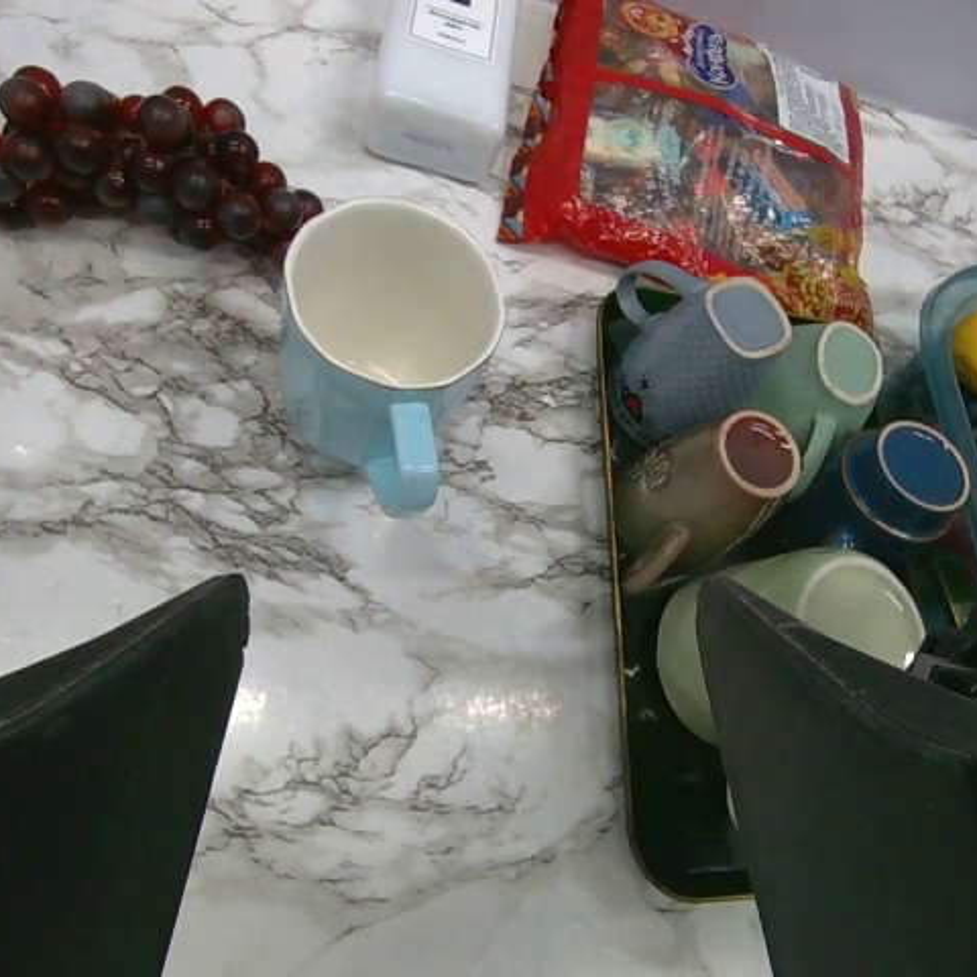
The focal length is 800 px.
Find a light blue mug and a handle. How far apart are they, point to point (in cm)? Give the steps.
Light blue mug: pixel (391, 304), depth ≈ 32.6 cm
Handle: pixel (406, 473), depth ≈ 28.6 cm
Difference across the image ≈ 7.1 cm
Depth difference = 32.6 − 28.6 = 4.0 cm
Straight-line distance = √(difference across the image² + depth difference²) = √(7.1² + 4.0²) = 8.1 cm
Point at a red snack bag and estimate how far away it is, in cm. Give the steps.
Location: (686, 147)
Edge pixels: (530, 109), (859, 195)
Span in pixels = √((859 − 530)² + (195 − 109)²) = 340 px
True span ≈ 22.1 cm
Distance = focal length × true span ÷ span in pixels = 800 × 22.1 ÷ 340 = 52.0 cm
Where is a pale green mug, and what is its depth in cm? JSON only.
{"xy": [839, 591], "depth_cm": 32.0}
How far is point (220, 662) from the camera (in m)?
0.137
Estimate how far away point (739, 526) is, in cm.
35.9
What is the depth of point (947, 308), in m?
0.436
